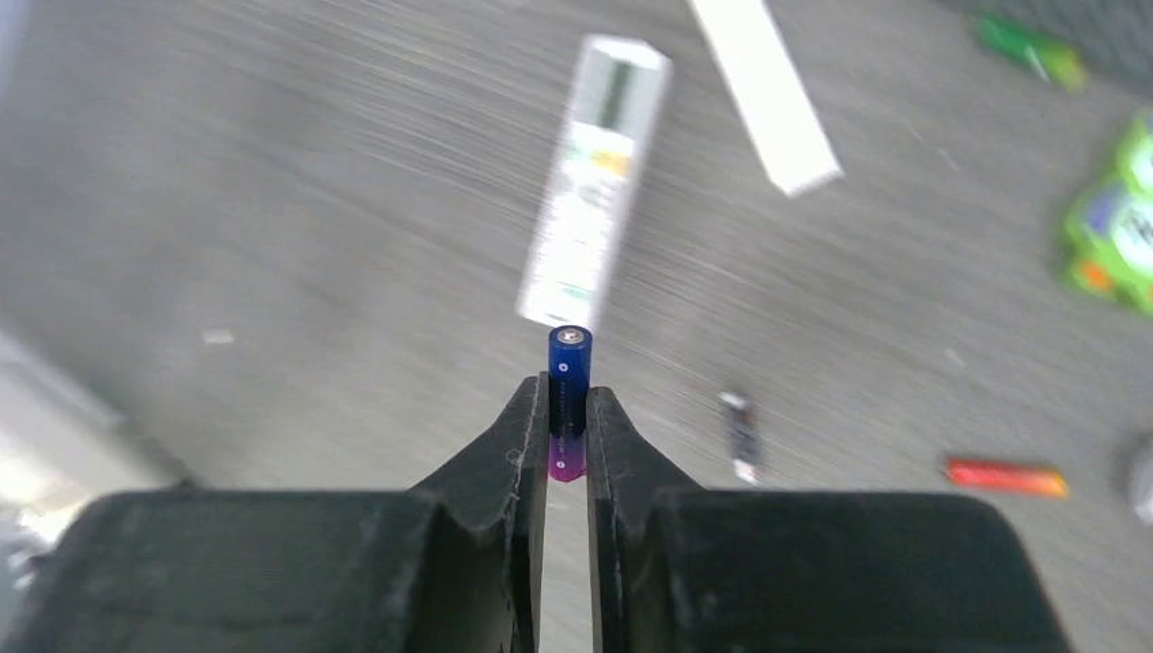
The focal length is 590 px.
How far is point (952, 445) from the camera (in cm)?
26.7
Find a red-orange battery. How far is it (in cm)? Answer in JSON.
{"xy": [1027, 479], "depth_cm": 25.2}
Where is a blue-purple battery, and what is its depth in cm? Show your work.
Pixel: (570, 339)
Opposite edges: (570, 325), (570, 480)
Span in the image = 480 - 325 = 155 px
Actual span ≈ 3.9 cm
Depth = focal length · actual span / span in the image = 590 · 3.9 / 155 = 14.8 cm
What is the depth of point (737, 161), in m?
0.298
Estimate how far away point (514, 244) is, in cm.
33.8
